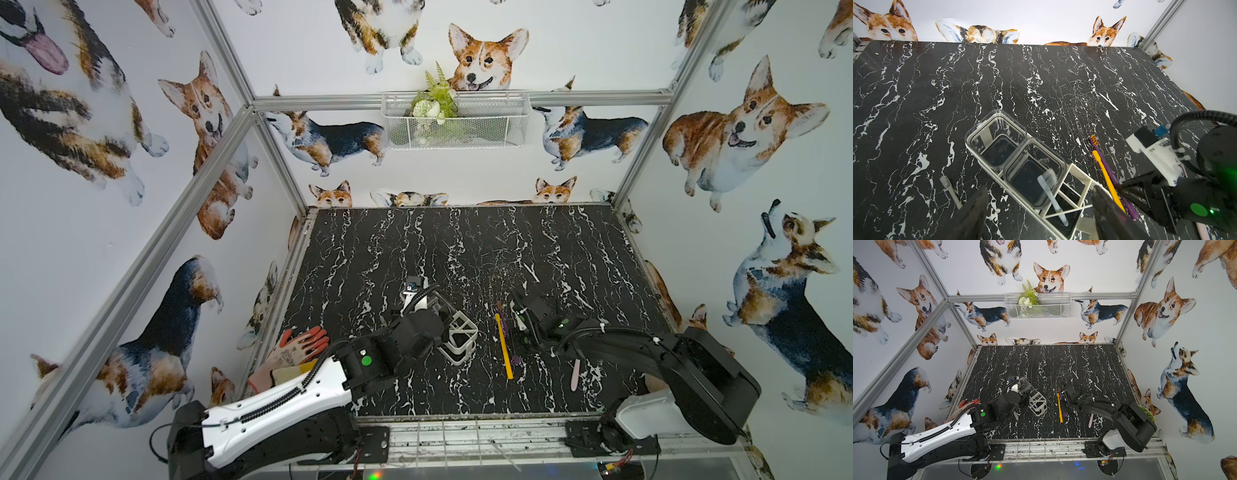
How far left or right of the fingertips is the pale toothbrush at pixel (1052, 197)? -> right 1.5 centimetres
State the up/down offset of the pale toothbrush at pixel (1052, 197) from the gripper's pointing line in the tool frame. -> down 7.2 centimetres
From where this photo was taken, how far away is the pale toothbrush at pixel (1052, 197)? -> 16.8 centimetres
